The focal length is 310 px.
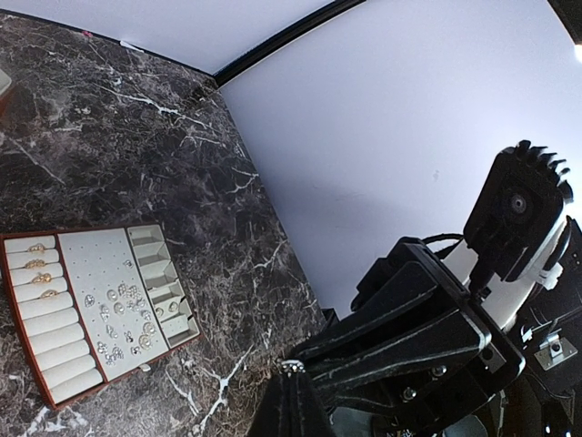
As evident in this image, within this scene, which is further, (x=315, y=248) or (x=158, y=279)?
(x=315, y=248)

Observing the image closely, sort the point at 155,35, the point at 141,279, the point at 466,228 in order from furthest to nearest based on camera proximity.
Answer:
the point at 155,35 → the point at 141,279 → the point at 466,228

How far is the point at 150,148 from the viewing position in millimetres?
450

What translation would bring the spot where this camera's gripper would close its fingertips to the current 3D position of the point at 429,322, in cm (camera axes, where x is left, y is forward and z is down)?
(-5.8, 2.2, -1.2)

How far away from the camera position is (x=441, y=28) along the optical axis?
0.617 meters

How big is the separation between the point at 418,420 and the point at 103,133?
1.503 feet

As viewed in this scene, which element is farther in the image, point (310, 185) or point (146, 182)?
point (310, 185)

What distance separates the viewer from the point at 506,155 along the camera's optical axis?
0.321ft

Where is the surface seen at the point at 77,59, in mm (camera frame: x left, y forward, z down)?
(310, 357, -241)

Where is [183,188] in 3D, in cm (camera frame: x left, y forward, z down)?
(16.2, 48.6, -5.0)

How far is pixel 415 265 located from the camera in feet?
0.459

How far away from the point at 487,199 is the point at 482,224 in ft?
0.037

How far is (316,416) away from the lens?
2.57 inches

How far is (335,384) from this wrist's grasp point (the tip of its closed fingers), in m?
0.016

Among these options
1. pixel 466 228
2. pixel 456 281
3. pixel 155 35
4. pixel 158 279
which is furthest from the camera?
pixel 155 35

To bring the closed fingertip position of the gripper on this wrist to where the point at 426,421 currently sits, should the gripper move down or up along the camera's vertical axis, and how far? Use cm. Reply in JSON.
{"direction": "down", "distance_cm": 4.9}

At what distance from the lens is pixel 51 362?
0.193 meters

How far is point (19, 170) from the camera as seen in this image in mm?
243

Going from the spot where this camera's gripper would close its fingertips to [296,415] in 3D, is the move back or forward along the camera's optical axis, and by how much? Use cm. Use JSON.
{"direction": "back", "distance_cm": 2.5}

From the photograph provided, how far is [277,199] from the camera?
84.3cm

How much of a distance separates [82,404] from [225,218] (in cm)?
40.2

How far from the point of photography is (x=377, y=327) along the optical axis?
11.4 cm

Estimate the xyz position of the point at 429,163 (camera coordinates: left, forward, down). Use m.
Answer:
(-0.353, 0.689, -0.135)

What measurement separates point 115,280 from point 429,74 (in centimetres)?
77.1

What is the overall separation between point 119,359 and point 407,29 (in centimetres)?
87.4

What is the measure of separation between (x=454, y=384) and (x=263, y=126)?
792mm
